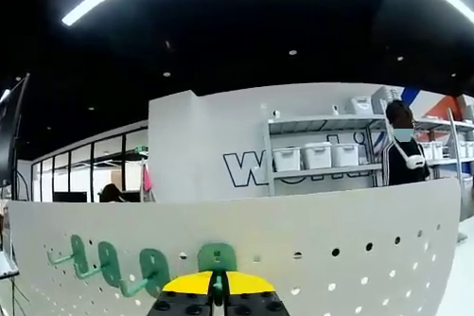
what depth is the rounded back plate at
(in centimetres)

12.1 cm

Where along the depth axis is the white perforated pegboard panel, counting from the camera in centimetres?

9.9 cm

In the actual world, the white perforated pegboard panel at x=356, y=268 is how far from the rounded back plate at x=217, y=257 in centimetres?

9.6 cm

The rounded back plate: how wide in centimetres?

2.5 cm

